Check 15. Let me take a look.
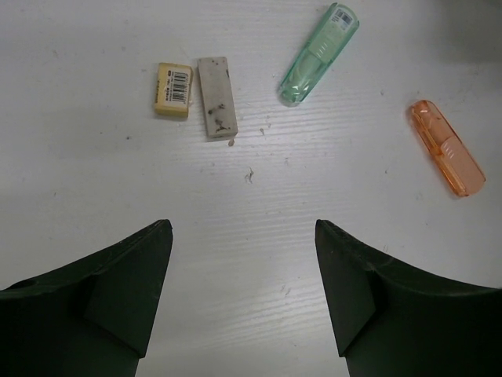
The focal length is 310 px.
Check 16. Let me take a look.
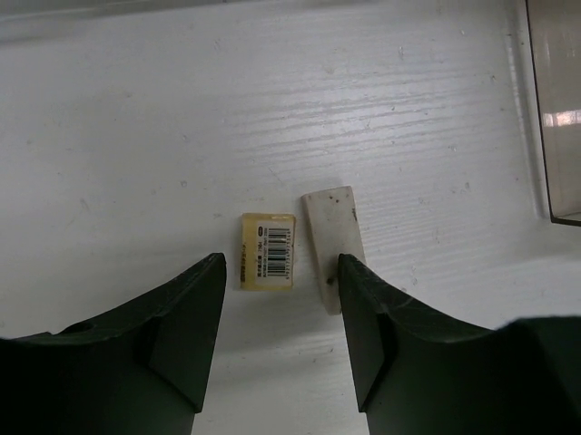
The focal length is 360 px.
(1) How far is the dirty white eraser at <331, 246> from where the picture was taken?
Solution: 15.0 cm
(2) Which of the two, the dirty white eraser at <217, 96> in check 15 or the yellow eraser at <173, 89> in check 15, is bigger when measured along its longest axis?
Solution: the dirty white eraser
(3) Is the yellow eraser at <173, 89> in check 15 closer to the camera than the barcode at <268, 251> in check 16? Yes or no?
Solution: no
